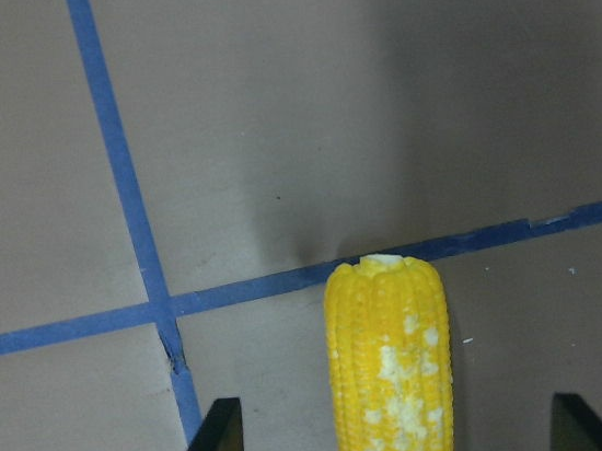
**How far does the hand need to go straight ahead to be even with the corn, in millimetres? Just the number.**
31

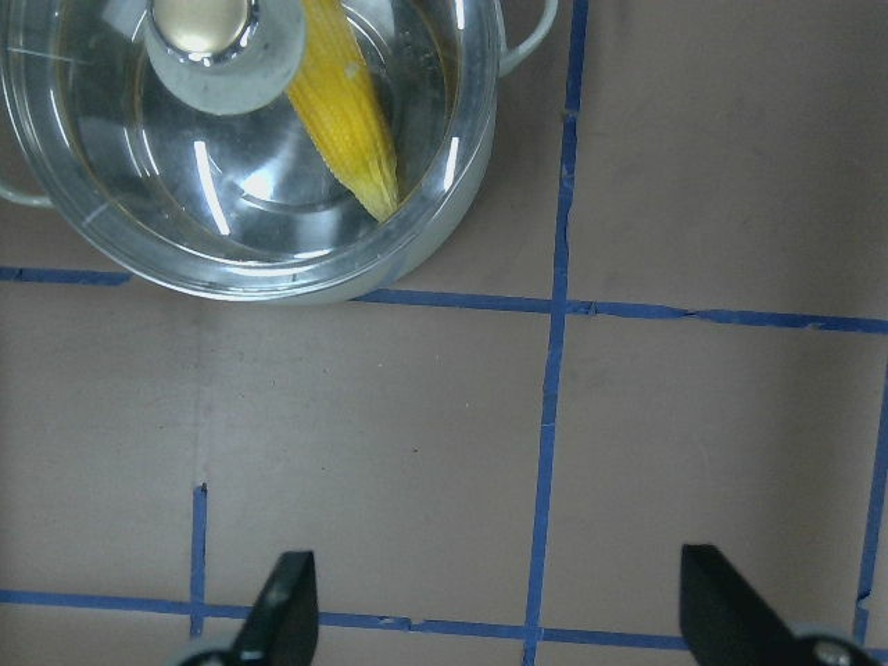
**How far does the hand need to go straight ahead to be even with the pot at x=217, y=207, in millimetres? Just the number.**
250

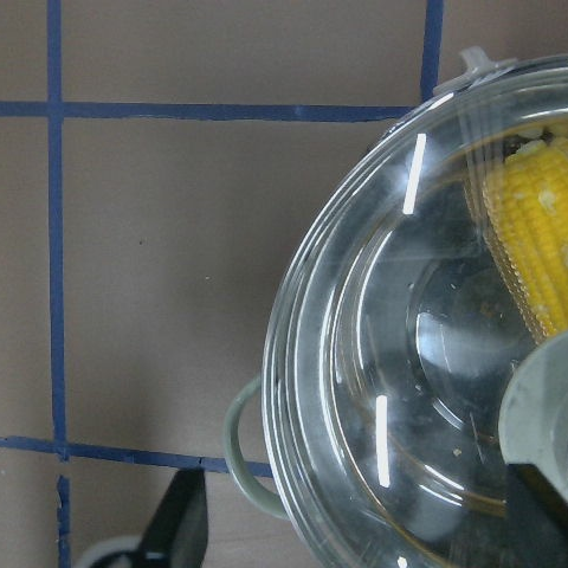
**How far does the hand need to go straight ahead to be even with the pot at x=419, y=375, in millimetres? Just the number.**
152

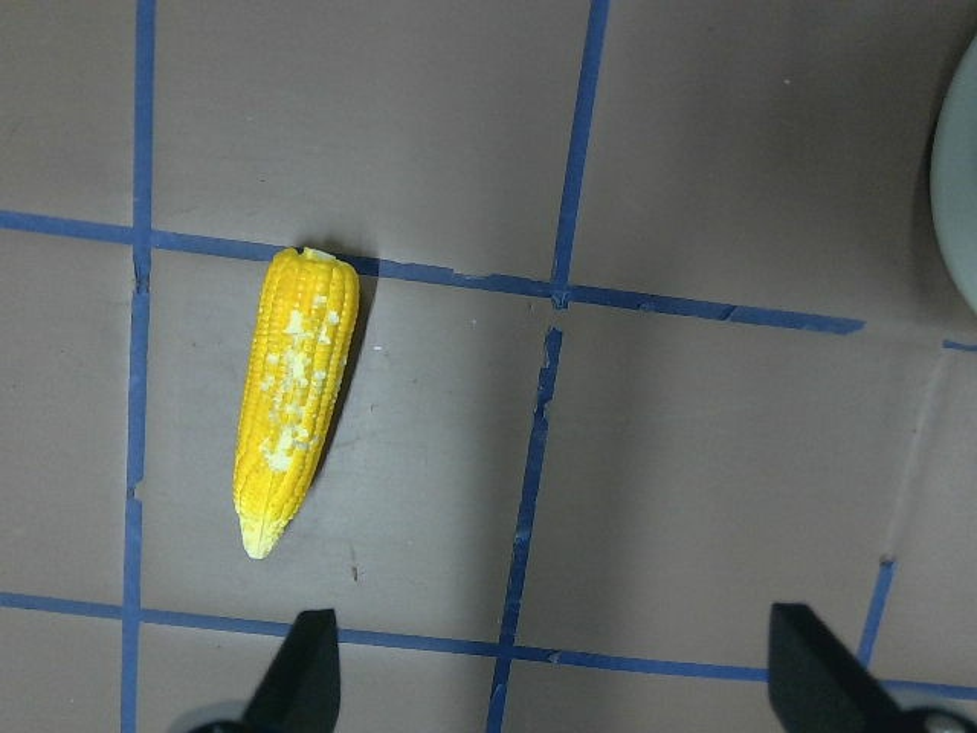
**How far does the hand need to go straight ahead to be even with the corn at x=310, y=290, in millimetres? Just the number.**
208

